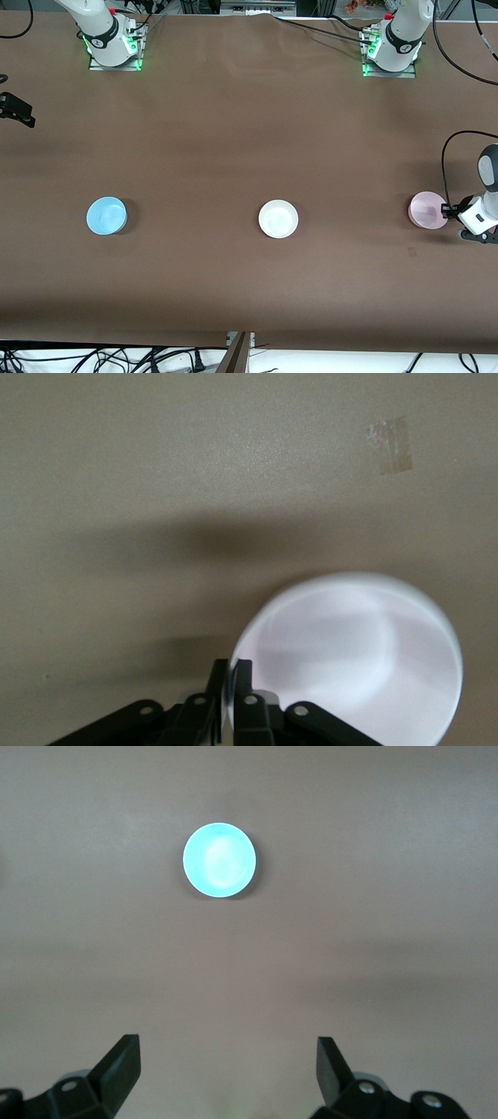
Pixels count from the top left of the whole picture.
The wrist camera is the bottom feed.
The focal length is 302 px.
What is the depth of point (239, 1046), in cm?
60.9
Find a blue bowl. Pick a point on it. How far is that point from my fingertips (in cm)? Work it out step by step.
Where the fingertips would meet: at (231, 1043), depth: about 16.4 cm
Blue bowl: at (220, 859), depth: about 52.7 cm
Ahead = object depth - fingertip depth = 52.7 - 16.4 = 36.3 cm
Right of the fingertips: about -4.1 cm
Down from the fingertips: about -18.9 cm
Distance = sqrt(ahead^2 + right^2 + down^2) = sqrt(36.3^2 + (-4.1)^2 + (-18.9)^2) = 41.1 cm
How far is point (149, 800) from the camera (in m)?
0.517
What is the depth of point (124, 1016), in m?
0.603
